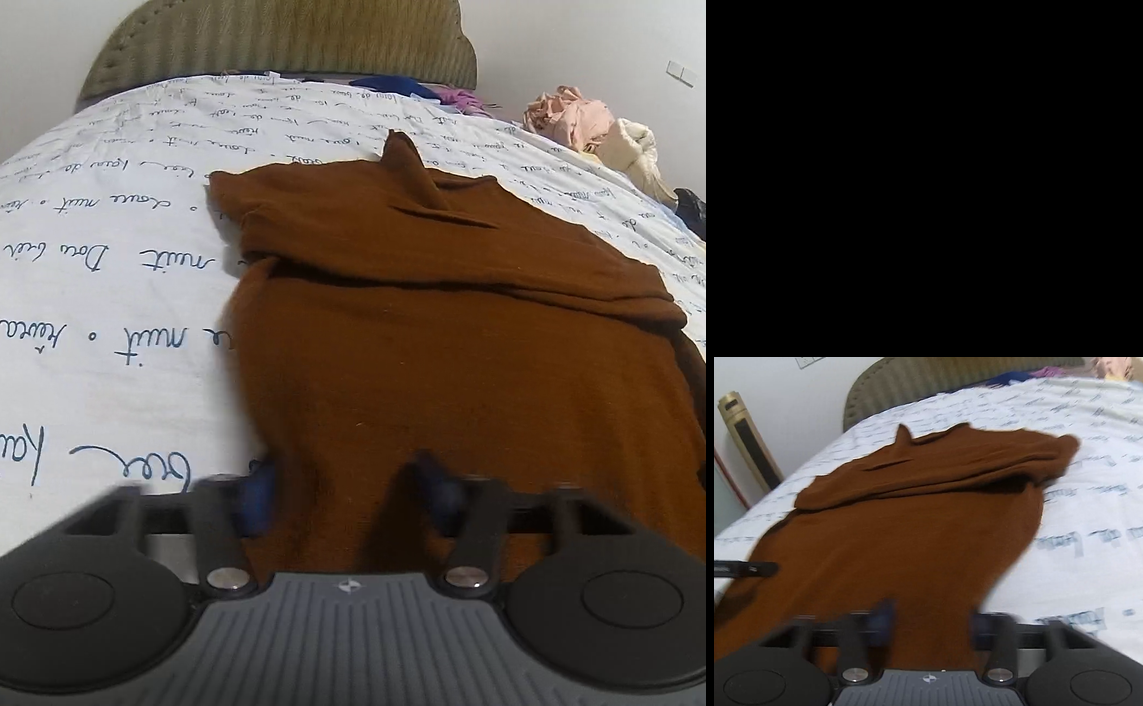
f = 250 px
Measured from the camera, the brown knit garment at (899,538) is 9.0 inches away.
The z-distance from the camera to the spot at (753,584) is 10.0 inches.
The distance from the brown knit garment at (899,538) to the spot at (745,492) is 55.8 inches.
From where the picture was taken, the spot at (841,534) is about 10.5 inches away.
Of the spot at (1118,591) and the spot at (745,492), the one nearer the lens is the spot at (1118,591).
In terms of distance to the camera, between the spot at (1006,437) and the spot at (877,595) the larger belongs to the spot at (1006,437).
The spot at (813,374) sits 40.8 inches from the camera.
